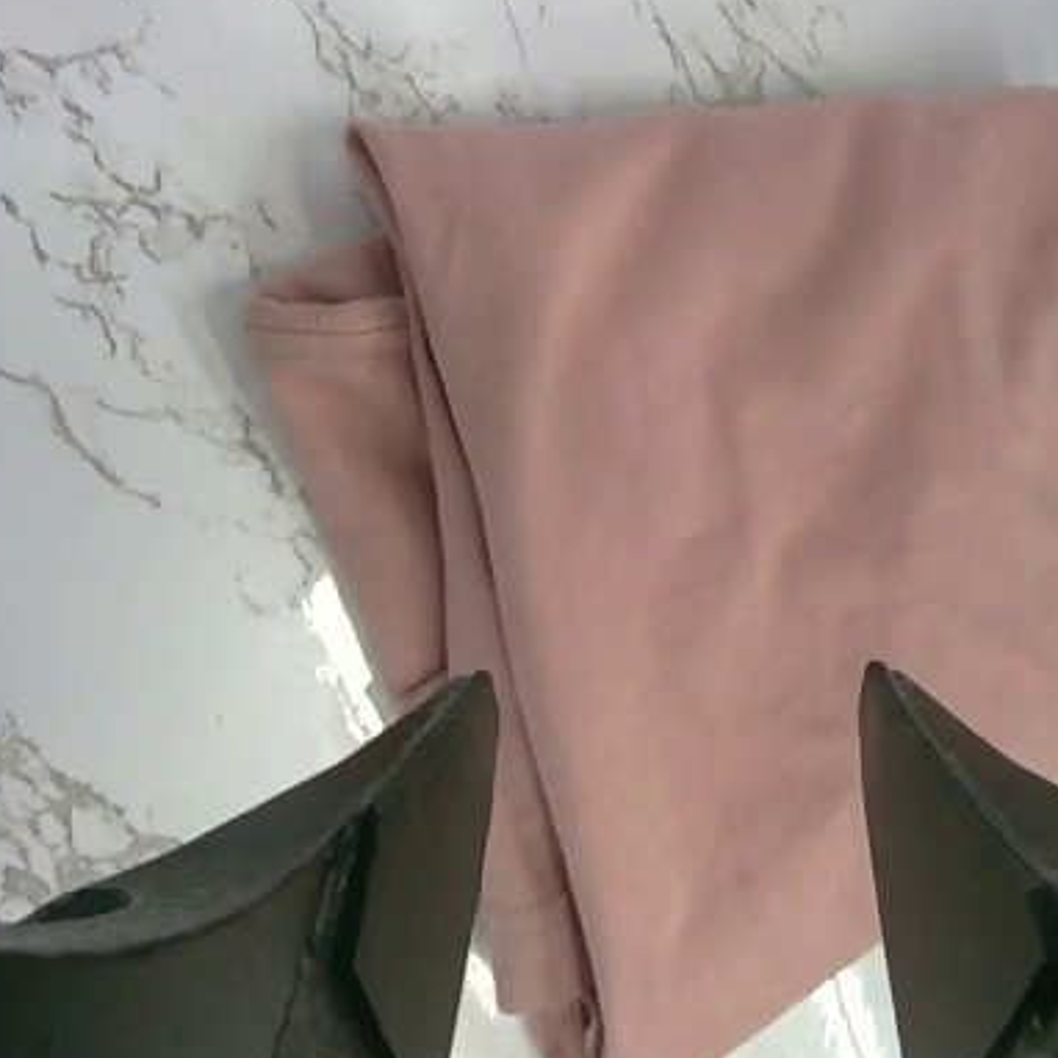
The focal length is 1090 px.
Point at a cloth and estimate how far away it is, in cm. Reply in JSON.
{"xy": [685, 414], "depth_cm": 23.1}
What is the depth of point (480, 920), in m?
0.243
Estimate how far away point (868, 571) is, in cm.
25.5
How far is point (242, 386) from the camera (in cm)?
21.1
